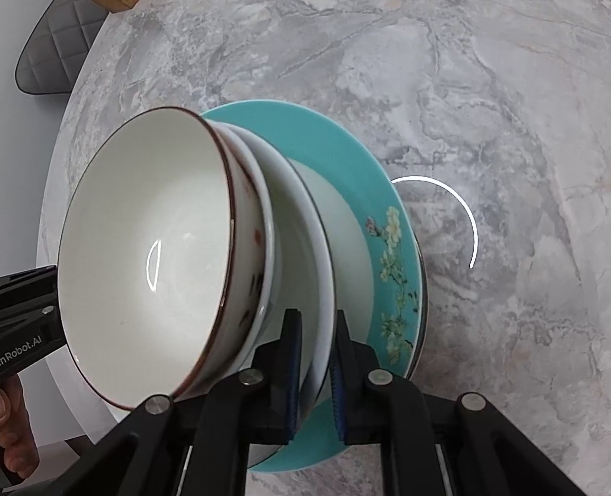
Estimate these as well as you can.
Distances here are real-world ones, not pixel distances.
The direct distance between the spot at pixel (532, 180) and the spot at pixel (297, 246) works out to 5.3 in.
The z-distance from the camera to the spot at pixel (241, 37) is 8.7 in.
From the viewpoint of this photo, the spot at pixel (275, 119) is 5.5 in away.
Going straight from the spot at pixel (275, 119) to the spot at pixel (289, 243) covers 2.9 in.
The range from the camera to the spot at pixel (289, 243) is 3.9 in.
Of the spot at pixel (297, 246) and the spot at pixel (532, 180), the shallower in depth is the spot at pixel (297, 246).
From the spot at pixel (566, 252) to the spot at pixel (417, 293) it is 3.8 in.
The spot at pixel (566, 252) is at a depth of 4.7 in.
